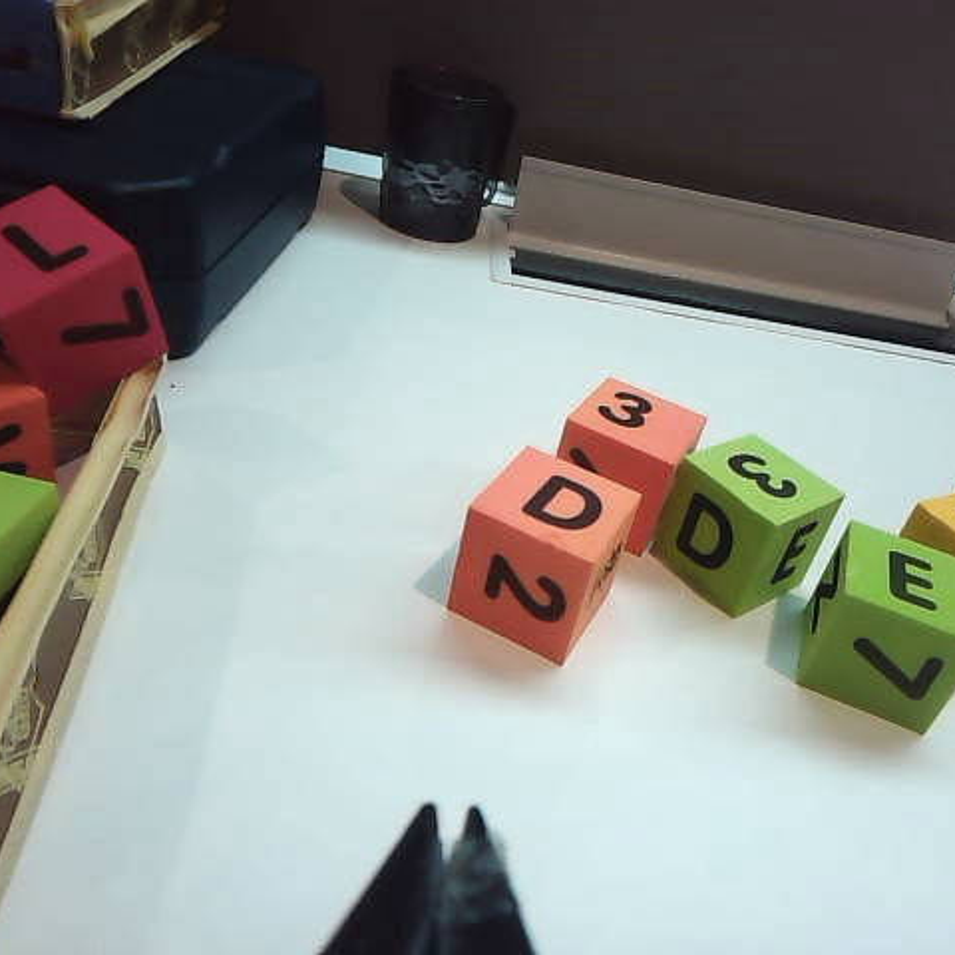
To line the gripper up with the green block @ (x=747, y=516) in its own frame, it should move 0.091 m to the right and 0.107 m down.
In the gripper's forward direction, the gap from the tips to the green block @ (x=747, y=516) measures 0.242 m.
